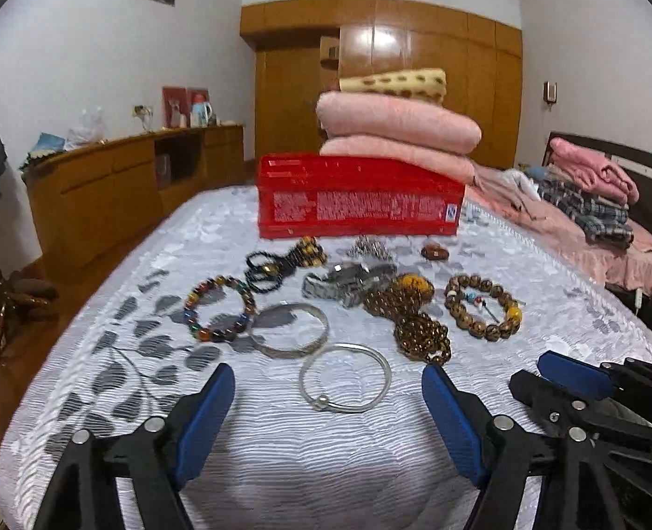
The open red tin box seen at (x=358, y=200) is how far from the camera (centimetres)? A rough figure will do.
29 centimetres.
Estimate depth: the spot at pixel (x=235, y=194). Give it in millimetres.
468 millimetres.
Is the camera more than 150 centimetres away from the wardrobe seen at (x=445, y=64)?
Yes.
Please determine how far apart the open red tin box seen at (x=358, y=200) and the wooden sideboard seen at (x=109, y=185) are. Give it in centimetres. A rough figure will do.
158 centimetres.
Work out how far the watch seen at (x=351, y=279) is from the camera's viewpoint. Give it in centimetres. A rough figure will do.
20 centimetres.
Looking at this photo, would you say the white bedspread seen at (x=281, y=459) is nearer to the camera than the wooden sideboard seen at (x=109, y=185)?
Yes.
